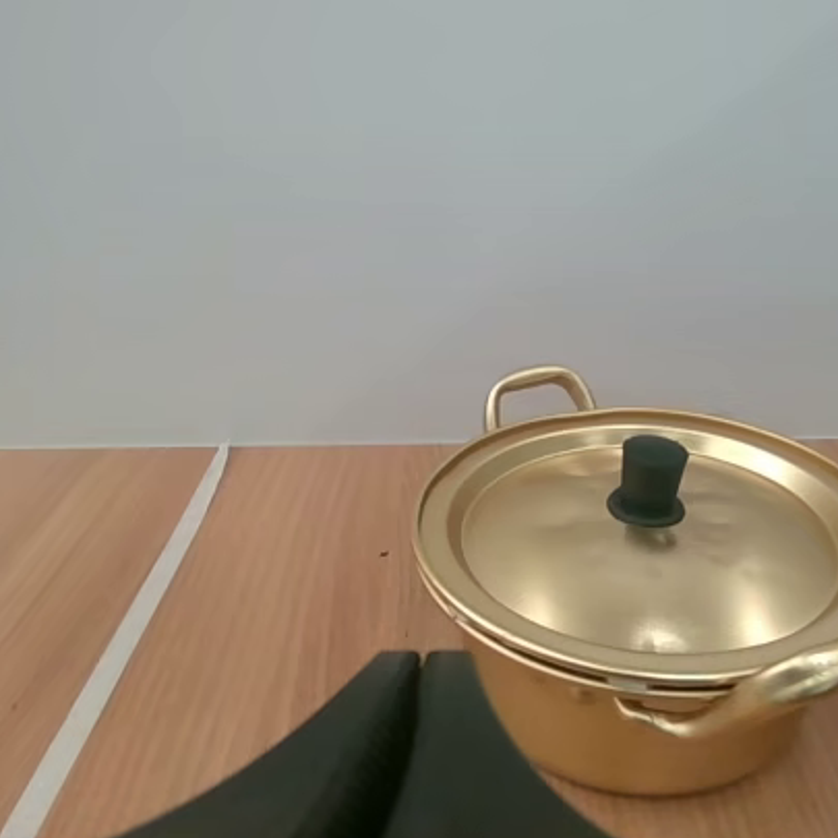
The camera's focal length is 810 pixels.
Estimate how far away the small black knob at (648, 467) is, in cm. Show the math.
Actual span ≈ 3.2 cm
Endpoints: (644, 526), (651, 435)
Apparent span = √((651 - 644)² + (526 - 435)²) = 91 px
Distance = focal length · actual span / apparent span = 810 · 3.2 / 91 = 28.5 cm
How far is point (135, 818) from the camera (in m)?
0.27
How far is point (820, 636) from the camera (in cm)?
23.3
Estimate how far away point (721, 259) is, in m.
0.45
